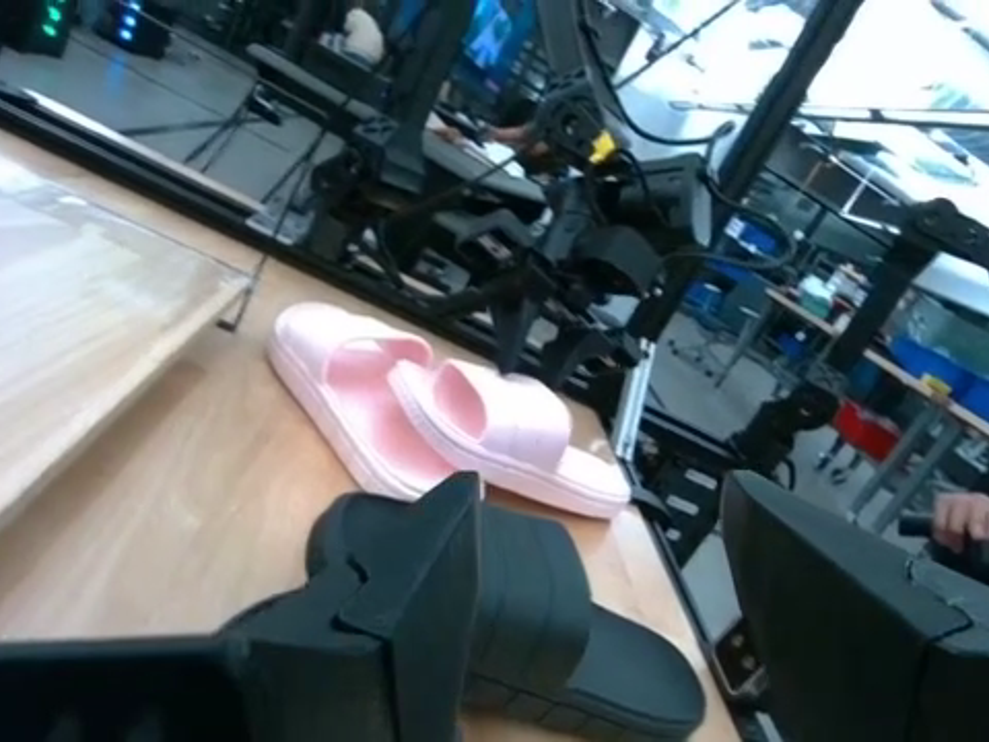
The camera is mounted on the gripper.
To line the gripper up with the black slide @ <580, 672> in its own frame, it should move 8mm right and 189mm down.
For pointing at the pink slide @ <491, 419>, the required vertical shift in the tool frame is down.
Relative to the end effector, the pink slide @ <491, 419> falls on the left.
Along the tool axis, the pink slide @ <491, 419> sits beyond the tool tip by 313mm.
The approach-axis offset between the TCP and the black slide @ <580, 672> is 158mm.
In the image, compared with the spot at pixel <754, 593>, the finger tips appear higher.
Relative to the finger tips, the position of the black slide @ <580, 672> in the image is lower.
